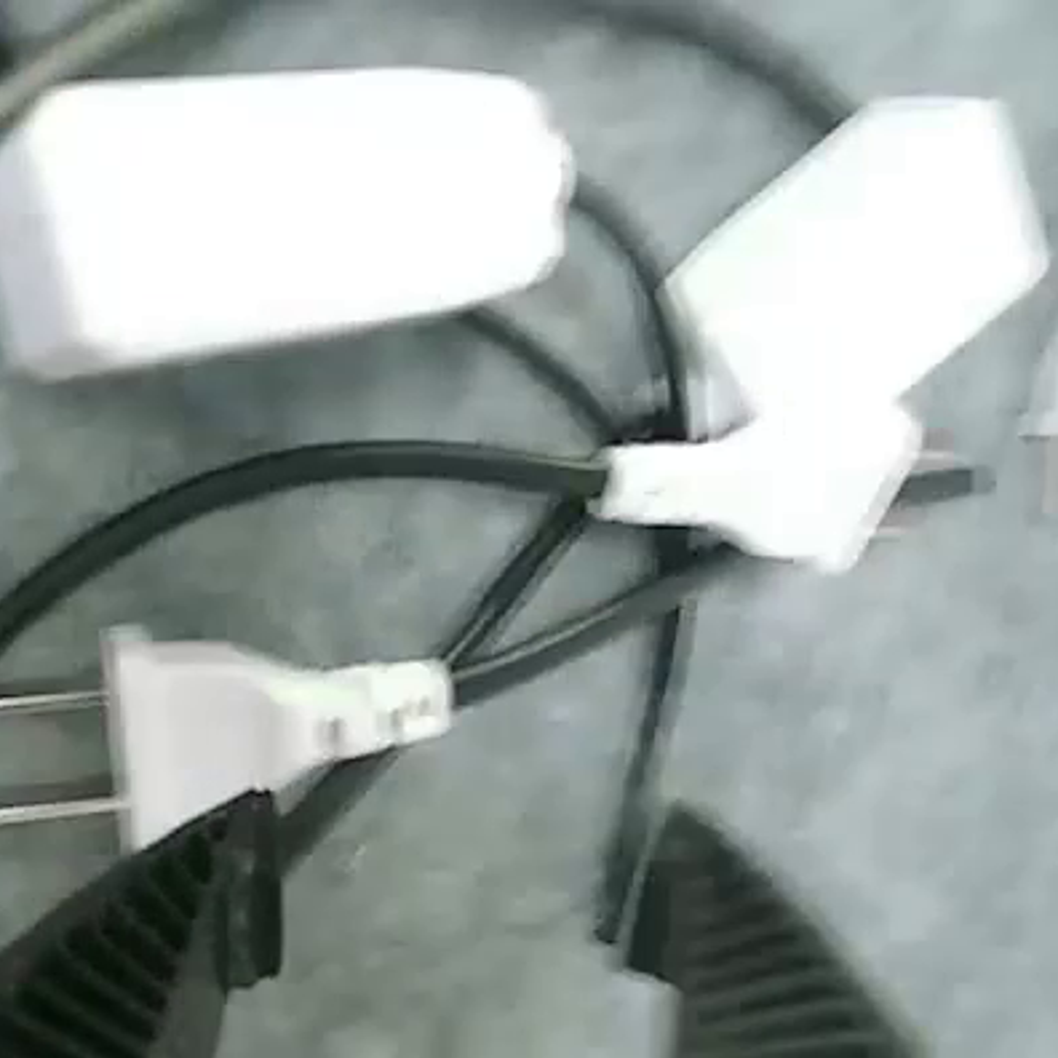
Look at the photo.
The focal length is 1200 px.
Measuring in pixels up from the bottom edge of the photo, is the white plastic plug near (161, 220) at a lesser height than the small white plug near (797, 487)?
no
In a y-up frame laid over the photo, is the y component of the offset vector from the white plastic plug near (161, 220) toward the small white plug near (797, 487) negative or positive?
negative
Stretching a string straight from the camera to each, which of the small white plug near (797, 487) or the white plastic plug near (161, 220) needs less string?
the white plastic plug
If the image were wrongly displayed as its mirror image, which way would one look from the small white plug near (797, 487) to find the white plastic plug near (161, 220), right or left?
right
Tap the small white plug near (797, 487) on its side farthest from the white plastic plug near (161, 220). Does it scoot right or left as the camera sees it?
left
